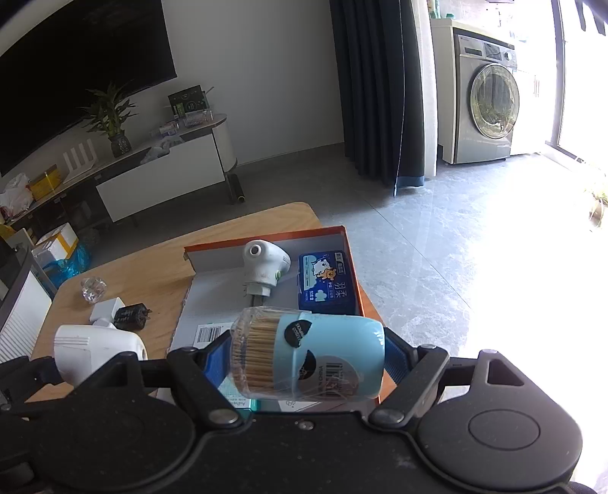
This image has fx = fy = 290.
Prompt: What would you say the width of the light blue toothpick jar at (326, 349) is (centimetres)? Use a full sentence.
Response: From the image, the width of the light blue toothpick jar at (326, 349) is estimated at 3.9 centimeters.

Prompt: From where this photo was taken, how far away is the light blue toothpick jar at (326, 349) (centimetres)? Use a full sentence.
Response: The distance from the camera to the light blue toothpick jar at (326, 349) is 10.8 centimeters.

